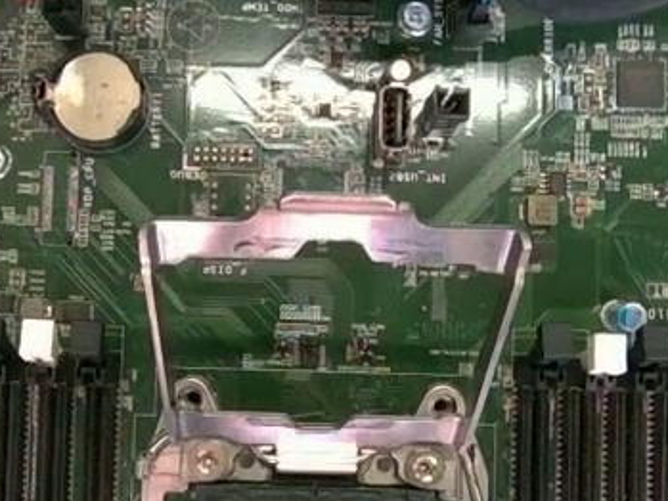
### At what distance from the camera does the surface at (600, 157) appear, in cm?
17.8 centimeters.

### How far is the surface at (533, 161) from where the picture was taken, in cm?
17.7 centimeters.

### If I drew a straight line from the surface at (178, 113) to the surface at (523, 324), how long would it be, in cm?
9.0 centimeters.

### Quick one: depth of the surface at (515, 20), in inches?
7.1 inches.

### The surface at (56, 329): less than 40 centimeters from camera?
Yes.

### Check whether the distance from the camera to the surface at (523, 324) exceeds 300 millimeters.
No.

